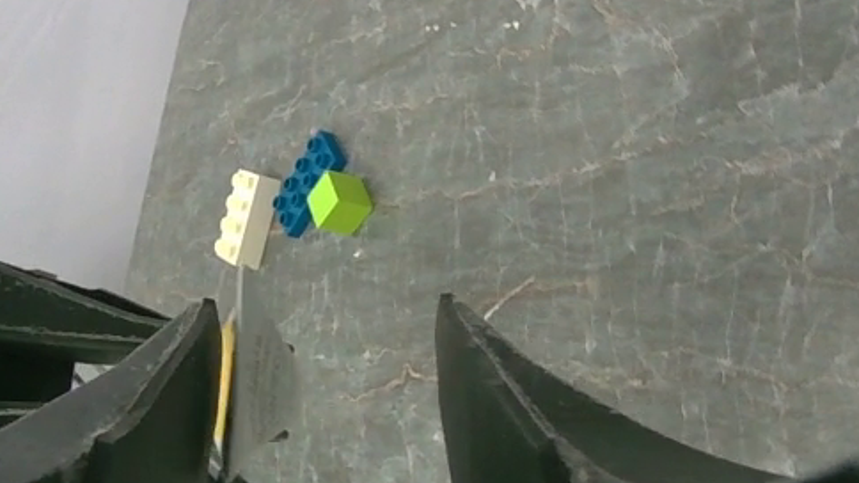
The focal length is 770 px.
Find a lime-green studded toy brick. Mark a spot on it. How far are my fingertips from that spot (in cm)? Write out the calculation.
Where the fingertips would meet: pixel (326, 318), depth ≈ 15.0 cm
Lime-green studded toy brick: pixel (341, 197), depth ≈ 42.5 cm
Ahead = object depth − fingertip depth = 42.5 − 15.0 = 27.5 cm
Right of the fingertips ≈ 0.5 cm
Down from the fingertips ≈ -3.5 cm
Straight-line distance = √(ahead² + right² + down²) = √(27.5² + 0.5² + (-3.5)²) = 27.7 cm
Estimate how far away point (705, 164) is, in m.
0.275
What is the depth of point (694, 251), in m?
0.272
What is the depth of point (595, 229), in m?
0.309
